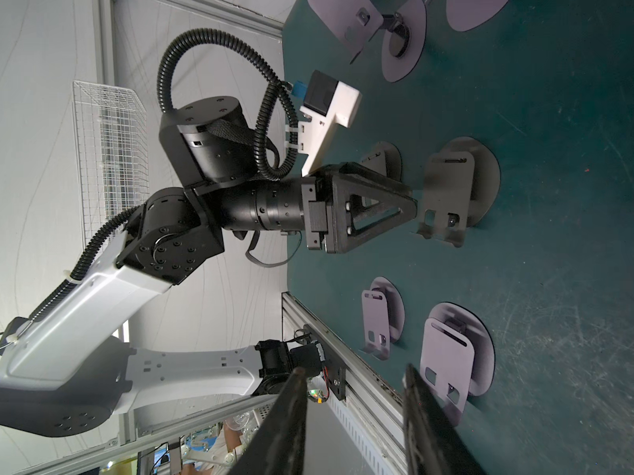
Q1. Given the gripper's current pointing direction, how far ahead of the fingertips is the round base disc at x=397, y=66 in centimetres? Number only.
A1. 34.5

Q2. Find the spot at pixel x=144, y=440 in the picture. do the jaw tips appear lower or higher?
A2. higher

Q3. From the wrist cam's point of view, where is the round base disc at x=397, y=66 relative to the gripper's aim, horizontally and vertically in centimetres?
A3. right by 5.5 / up by 11.2

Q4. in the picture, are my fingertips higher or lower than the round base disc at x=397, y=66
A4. lower

